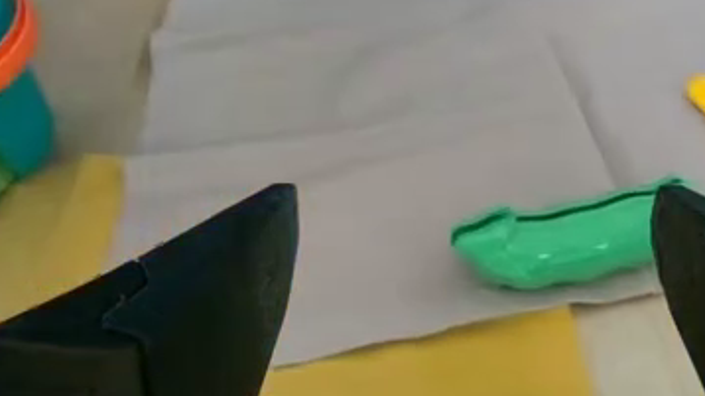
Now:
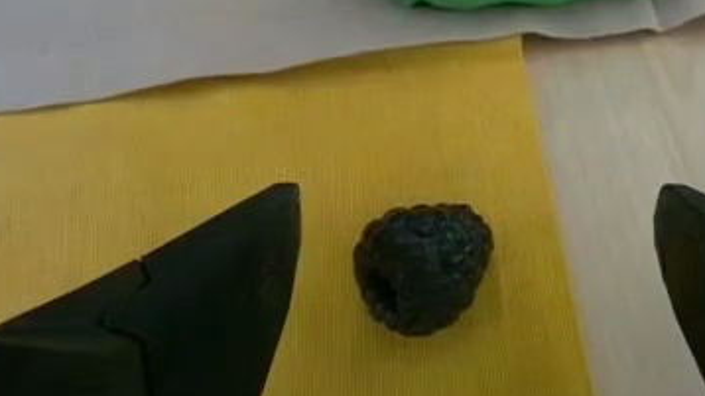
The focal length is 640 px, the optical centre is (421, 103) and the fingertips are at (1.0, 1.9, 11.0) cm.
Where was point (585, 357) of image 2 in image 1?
out of view
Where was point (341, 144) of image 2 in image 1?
[465, 382]
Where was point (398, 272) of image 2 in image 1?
out of view
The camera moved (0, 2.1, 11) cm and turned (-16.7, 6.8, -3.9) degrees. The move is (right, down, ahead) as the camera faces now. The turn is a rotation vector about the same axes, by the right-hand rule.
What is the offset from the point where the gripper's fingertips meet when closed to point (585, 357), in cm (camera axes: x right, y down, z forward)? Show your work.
Match in image 1: out of view, so can't triangulate
Depth by eye ≈ 12.0 cm
Right of the camera = (x - centre x) × depth / focal length = (585 - 421) × 12.0 / 640 = 3.1 cm
Down from the camera = (y - centre y) × depth / focal length = (357 - 103) × 12.0 / 640 = 4.8 cm
From the fingertips = (right, down, depth) - fingertips = (3.1, 4.8, 12.0) - (1.0, 1.9, 11.0) = (2.1, 2.9, 1.0) cm
Would closing now pinch that exact spot? no
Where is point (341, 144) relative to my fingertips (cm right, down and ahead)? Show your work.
Match in image 1: (465, 382)
Lens distortion: small
With the camera's turn undone = (465, 382) rotated by (16.7, -6.8, 3.9) degrees = (376, 180)
Parallax in y = 180 - 144 = 36 px
Pixels from centre = 180 - 103 = 77 px
Depth = (focal length × move down - pixels from centre × move ahead) / parallax = (640 × 2.1 - 77 × 11) / 36 = (1344 - 847) / 36 = 497 / 36 = 13.8 cm
Right of the camera = (x - centre x) × depth / focal length = (341 - 421) × 13.8 / 640 = -1.7 cm
Down from the camera = (y - centre y) × depth / focal length = (144 - 103) × 13.8 / 640 = 0.9 cm
From the fingertips = (right, down, depth) - fingertips = (-1.7, 0.9, 13.8) - (1.0, 1.9, 11.0) = (-2.7, -1.0, 2.8) cm
Would closing now pinch that exact spot? no
